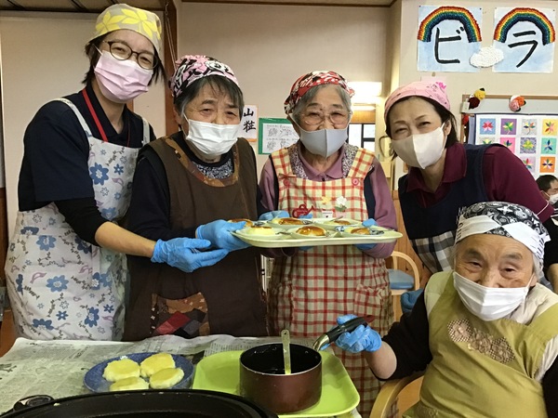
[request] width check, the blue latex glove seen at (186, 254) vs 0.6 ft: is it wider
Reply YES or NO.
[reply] NO
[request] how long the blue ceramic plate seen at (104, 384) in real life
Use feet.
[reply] 0.7
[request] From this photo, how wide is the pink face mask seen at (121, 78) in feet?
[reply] 0.5
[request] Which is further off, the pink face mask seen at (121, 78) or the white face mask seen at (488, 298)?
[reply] pink face mask
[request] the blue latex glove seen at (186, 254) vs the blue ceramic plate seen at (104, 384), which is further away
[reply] blue latex glove
